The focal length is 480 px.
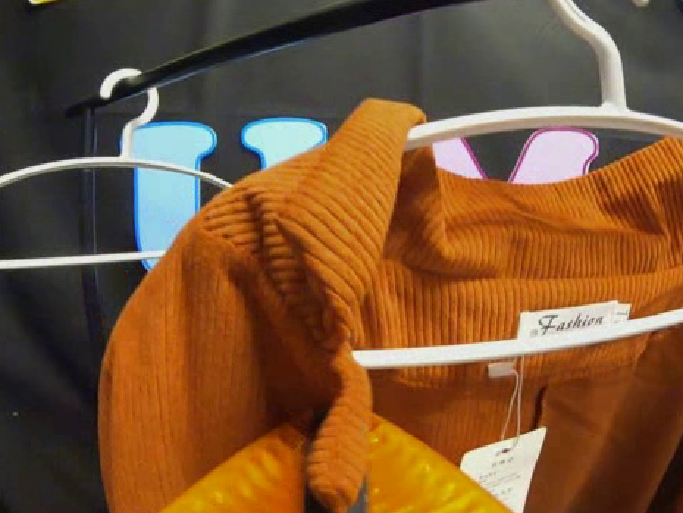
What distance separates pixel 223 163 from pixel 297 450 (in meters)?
0.645

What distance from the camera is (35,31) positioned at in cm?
65.0

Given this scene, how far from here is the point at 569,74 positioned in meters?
0.673

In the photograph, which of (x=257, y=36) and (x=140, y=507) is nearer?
(x=140, y=507)

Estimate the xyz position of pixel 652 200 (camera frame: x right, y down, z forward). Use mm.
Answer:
(151, -25, 190)

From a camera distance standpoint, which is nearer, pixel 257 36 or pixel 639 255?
pixel 639 255

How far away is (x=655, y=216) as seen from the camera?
192mm

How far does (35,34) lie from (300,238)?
2.963 ft

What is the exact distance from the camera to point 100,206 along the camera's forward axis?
70.9 cm

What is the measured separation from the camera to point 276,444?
12.2 centimetres

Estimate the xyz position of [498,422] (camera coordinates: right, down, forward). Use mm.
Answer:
(76, 94, 208)

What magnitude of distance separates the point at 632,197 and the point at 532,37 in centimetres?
63.5

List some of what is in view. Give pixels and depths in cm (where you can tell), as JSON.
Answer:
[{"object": "white hanger", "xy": [613, 83]}, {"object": "orange jacket", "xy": [513, 247], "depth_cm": 19.4}, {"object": "empty hanger", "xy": [41, 210]}]

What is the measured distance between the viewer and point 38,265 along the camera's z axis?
334mm

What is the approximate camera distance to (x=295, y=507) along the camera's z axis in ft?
0.304

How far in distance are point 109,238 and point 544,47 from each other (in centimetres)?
82.1

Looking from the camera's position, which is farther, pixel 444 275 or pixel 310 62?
pixel 310 62

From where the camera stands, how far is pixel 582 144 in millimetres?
666
